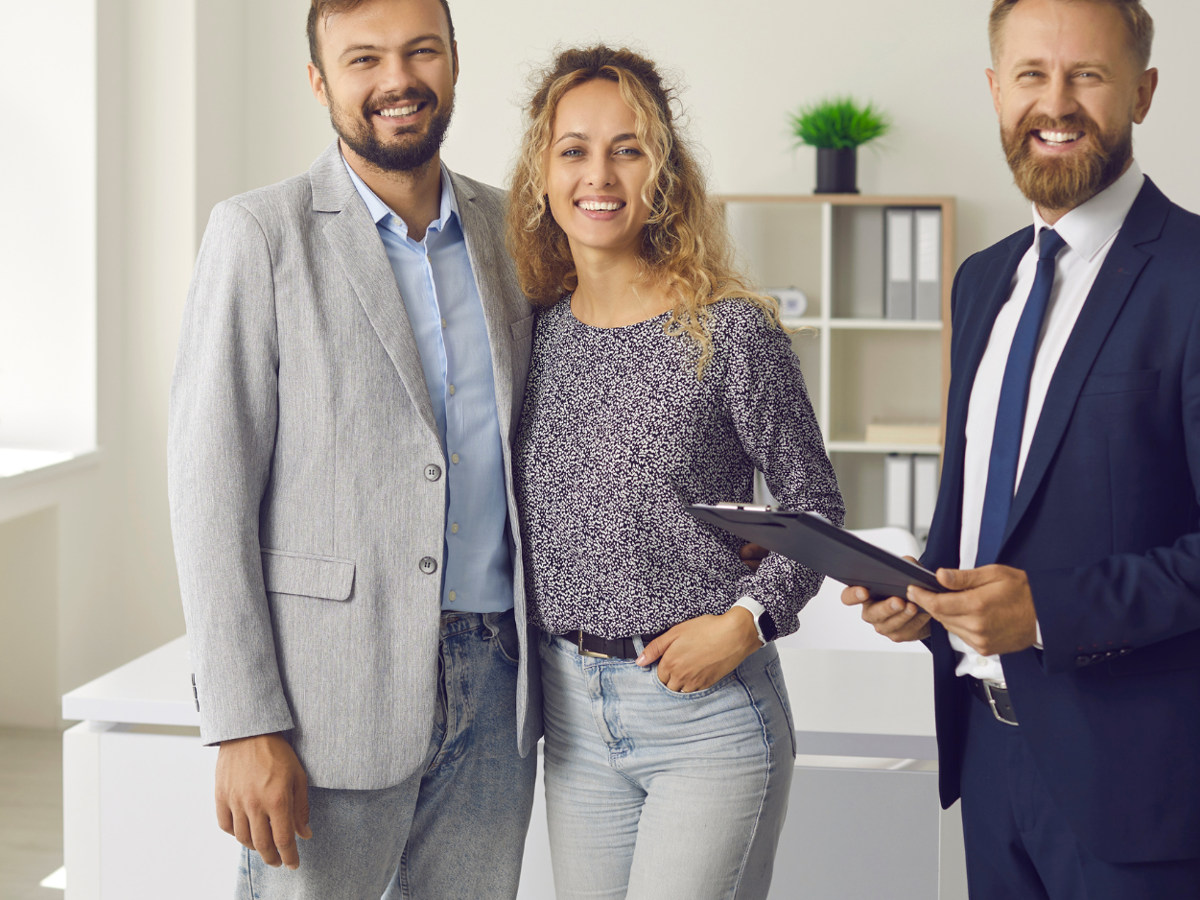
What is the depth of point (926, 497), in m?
4.727
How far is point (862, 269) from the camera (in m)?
4.805
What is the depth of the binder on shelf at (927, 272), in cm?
468.0
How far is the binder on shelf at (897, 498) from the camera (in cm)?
475.4
